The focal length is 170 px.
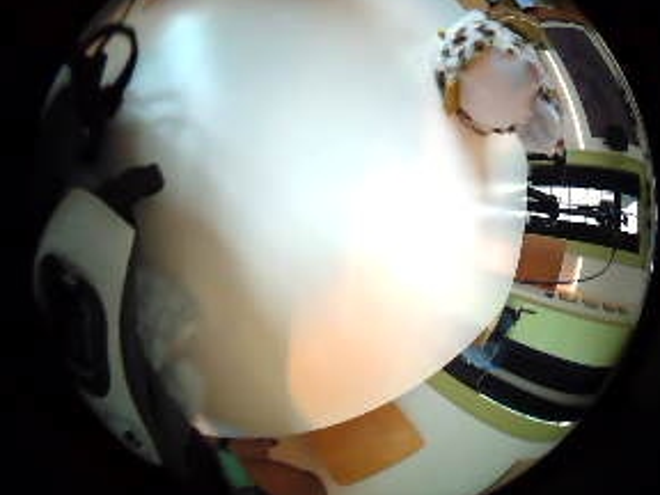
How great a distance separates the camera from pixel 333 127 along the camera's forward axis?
7.1 centimetres

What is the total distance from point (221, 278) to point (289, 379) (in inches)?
3.19

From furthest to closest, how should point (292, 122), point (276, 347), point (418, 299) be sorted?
1. point (418, 299)
2. point (276, 347)
3. point (292, 122)

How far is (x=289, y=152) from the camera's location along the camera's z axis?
0.067m

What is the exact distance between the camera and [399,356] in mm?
131

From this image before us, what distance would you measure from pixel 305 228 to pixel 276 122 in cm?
4.9

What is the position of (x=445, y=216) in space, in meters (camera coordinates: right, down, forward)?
(0.091, -0.023, 0.118)

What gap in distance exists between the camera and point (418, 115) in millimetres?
89

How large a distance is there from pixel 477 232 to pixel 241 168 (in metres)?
0.214

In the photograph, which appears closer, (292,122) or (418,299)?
(292,122)

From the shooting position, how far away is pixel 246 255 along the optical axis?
0.070 meters

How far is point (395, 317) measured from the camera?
118 millimetres

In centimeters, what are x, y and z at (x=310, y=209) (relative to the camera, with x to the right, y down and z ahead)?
(-0.9, -1.7, 7.7)

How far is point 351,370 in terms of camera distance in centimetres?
11.5

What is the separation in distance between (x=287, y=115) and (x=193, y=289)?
0.293 ft

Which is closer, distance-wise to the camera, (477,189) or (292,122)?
(292,122)

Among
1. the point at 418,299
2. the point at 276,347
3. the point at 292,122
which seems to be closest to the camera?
the point at 292,122

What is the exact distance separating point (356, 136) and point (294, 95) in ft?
0.120

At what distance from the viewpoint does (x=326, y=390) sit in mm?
112

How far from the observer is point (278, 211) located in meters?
0.071

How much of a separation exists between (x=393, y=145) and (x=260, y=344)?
5.33 inches

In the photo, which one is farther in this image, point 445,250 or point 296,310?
point 445,250

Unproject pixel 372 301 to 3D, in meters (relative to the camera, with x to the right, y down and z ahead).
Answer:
(0.026, 0.034, 0.105)
